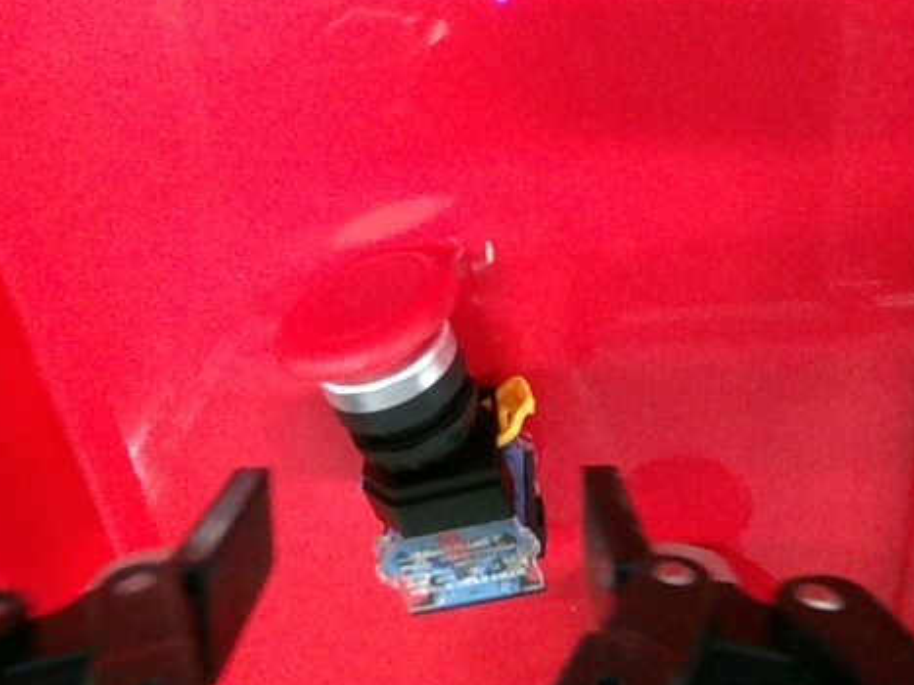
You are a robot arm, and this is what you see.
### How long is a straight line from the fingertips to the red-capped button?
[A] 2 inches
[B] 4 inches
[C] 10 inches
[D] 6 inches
[A] 2 inches

